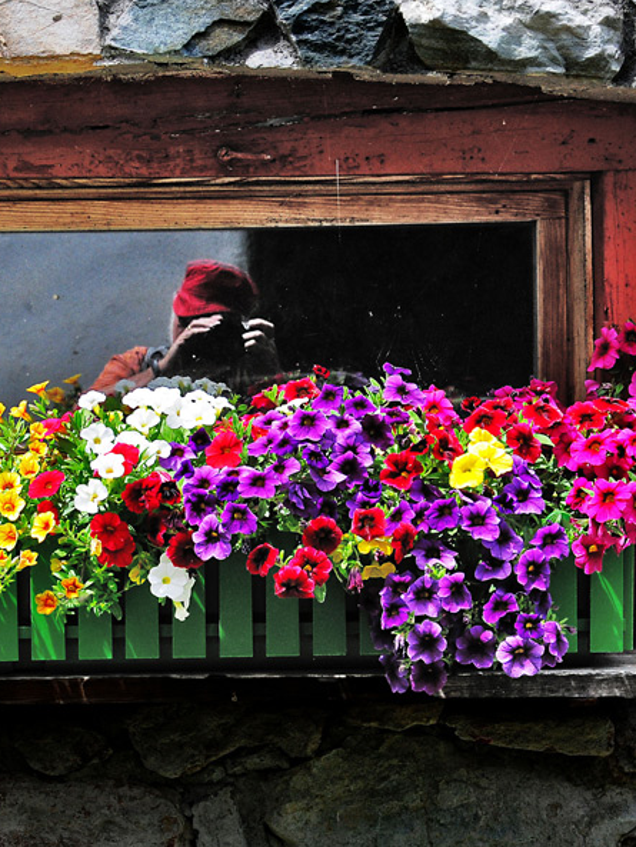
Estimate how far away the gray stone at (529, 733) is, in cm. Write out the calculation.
Endpoints: (456, 735), (613, 735)
Real size ≈ 29.0 cm
Size in pixels = 613 - 456 = 157 px
Focal length ≈ 990 px
Distance from the camera = focal length * real size / size in pixels = 990 * 29.0 / 157 = 182.9 cm
